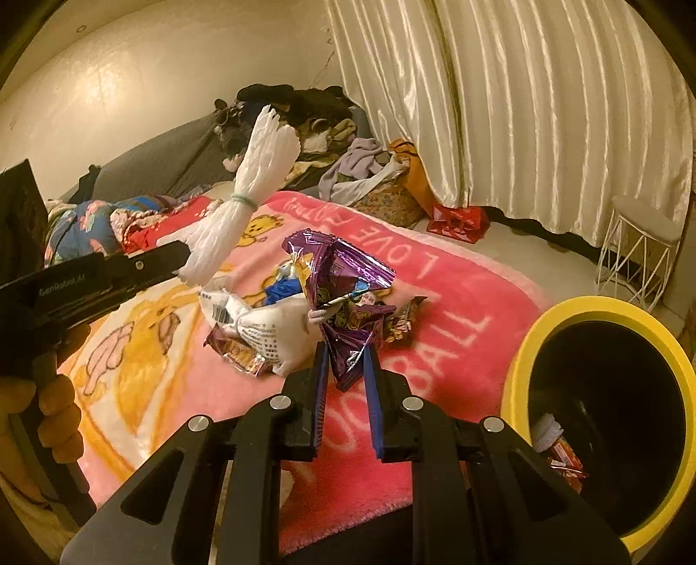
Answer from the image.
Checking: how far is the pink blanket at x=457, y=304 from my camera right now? 28.6 centimeters
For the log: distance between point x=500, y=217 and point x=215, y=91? 244.7 centimeters
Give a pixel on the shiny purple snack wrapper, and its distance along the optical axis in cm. x=344, y=287, 12.3 centimeters
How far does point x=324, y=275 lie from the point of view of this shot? 12.5 centimeters
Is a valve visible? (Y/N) N
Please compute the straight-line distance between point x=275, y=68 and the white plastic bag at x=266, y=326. 271.2 centimeters
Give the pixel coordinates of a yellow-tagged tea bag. I don't see a yellow-tagged tea bag.
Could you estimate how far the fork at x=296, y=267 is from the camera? I don't see the fork anywhere in the frame.
